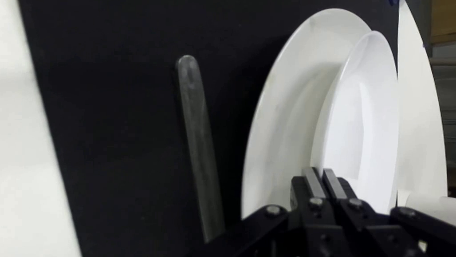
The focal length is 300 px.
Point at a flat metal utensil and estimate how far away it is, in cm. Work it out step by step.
Position in the image: (201, 147)
Edges: (188, 150), (213, 146)
Apparent span = √((213 - 188)² + (150 - 146)²) = 25 px
Actual span ≈ 1.4 cm
Distance = focal length × actual span / apparent span = 300 × 1.4 / 25 = 16.8 cm
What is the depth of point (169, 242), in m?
0.149
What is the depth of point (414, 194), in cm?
45.5
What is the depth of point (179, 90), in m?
0.145
